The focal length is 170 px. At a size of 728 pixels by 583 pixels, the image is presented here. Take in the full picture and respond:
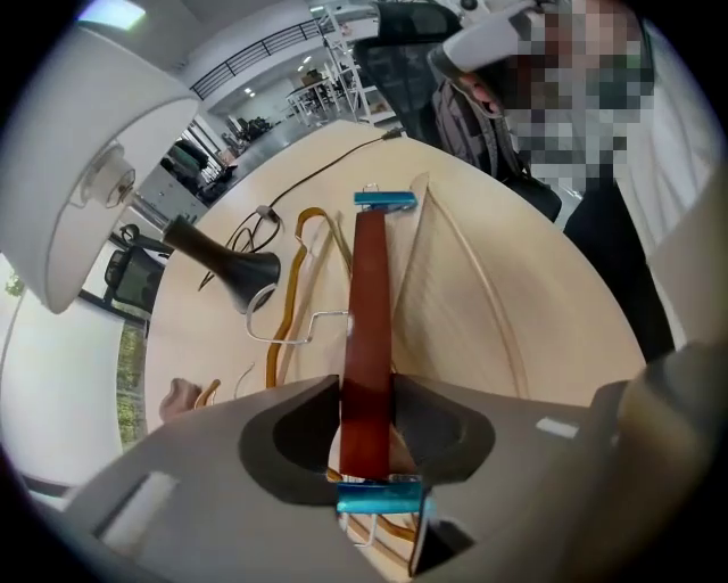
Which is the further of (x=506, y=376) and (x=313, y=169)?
(x=313, y=169)

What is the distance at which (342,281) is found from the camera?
172 mm

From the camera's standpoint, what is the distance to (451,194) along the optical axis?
7.19 inches

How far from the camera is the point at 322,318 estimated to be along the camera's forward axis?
0.161 metres

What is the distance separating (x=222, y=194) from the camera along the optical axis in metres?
2.352

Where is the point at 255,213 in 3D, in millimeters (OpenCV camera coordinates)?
(-229, -163, 311)

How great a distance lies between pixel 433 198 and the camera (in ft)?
0.580

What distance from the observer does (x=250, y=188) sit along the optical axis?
1.370ft

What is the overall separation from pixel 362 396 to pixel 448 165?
30.2 cm

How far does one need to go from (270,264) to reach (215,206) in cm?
60.8

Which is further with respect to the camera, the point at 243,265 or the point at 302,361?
the point at 243,265

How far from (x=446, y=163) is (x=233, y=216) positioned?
1.604 feet

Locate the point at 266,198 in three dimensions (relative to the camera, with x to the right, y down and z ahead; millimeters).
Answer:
(-221, -210, 335)

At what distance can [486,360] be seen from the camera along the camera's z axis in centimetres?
10.7

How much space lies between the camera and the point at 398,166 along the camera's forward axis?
0.777 ft

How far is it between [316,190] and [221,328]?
0.906ft

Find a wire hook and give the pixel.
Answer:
(284,341)

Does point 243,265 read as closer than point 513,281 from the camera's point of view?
No
